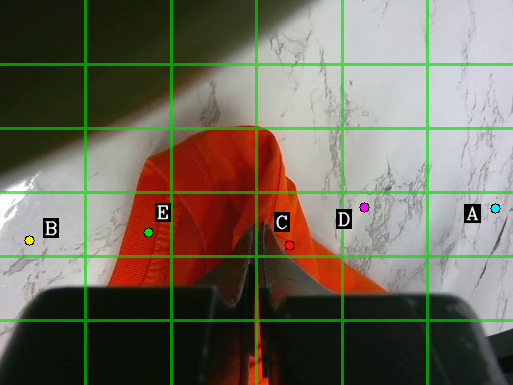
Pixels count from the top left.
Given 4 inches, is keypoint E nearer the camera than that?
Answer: nope
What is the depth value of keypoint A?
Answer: around 13.2 inches
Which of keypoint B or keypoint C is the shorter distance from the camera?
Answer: keypoint B
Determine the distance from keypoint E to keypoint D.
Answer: around 6.3 inches
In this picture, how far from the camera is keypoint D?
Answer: around 9.6 inches
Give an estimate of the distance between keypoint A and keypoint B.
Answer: around 16.0 inches
